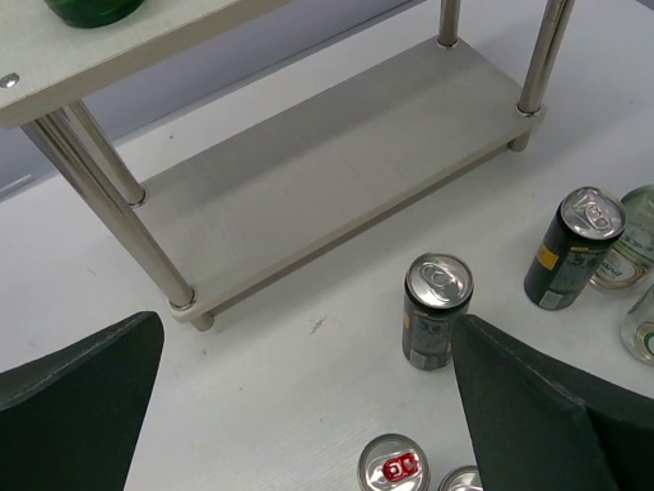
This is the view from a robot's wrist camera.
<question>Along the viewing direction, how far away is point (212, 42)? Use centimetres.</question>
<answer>73.6</answer>
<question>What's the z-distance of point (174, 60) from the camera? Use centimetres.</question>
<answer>72.5</answer>
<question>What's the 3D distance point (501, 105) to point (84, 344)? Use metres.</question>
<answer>0.597</answer>
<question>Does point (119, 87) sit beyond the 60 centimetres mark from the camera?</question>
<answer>Yes</answer>
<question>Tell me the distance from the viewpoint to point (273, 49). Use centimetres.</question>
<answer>80.0</answer>
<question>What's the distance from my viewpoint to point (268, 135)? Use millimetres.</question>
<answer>629</answer>
